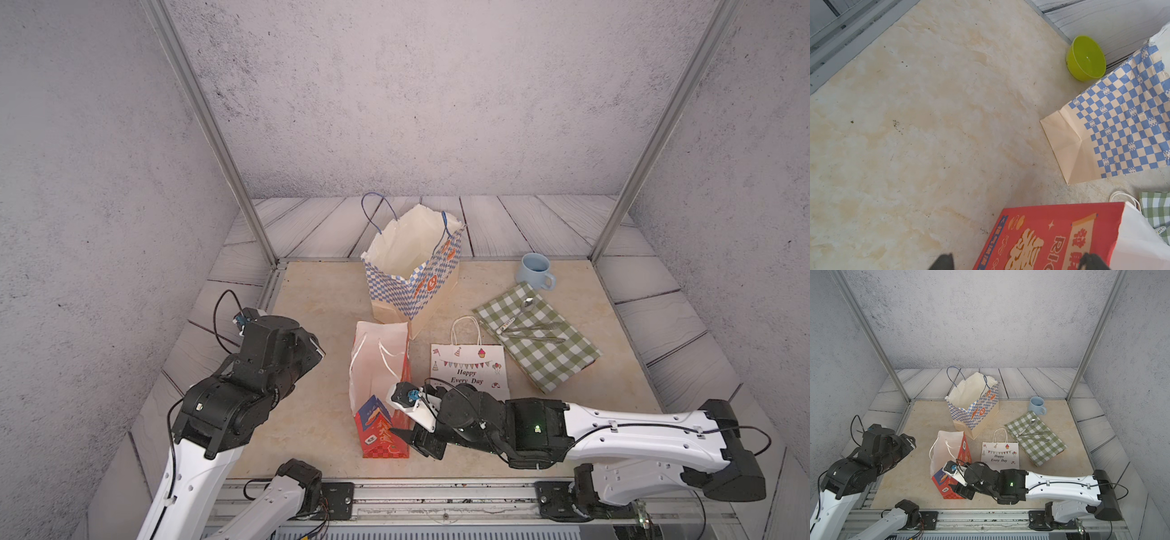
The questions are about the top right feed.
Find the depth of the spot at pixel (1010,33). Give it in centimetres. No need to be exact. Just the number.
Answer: 52
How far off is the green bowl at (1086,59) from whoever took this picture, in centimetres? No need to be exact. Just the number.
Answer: 56
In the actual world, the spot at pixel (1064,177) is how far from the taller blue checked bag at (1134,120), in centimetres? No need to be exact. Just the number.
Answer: 20
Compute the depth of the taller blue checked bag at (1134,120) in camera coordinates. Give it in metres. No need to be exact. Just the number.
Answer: 0.30
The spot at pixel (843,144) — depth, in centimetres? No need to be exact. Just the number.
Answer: 35
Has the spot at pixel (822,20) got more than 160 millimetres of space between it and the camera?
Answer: yes
